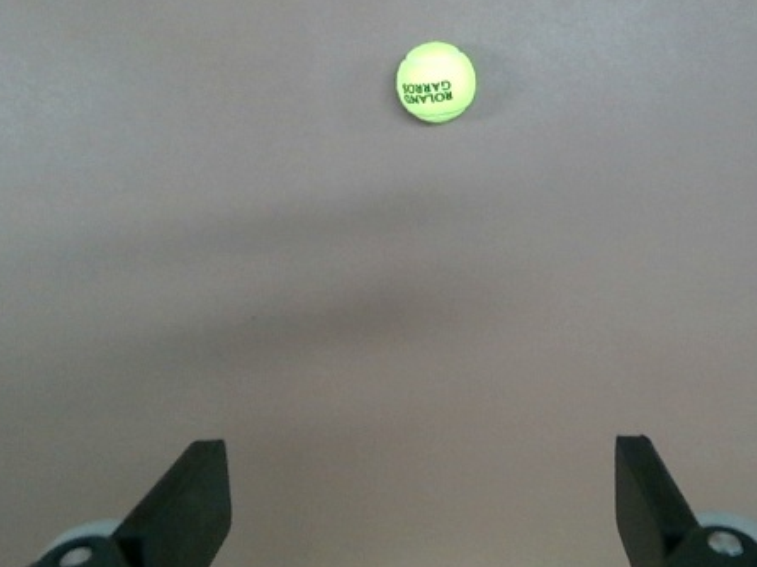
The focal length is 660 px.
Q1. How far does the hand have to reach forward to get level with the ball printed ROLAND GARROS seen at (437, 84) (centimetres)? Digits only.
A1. 39.7

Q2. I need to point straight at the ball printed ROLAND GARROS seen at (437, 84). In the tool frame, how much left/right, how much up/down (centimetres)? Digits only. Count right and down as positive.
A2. [-0.9, -11.9]

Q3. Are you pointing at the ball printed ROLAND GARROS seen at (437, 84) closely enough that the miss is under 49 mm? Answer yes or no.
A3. No

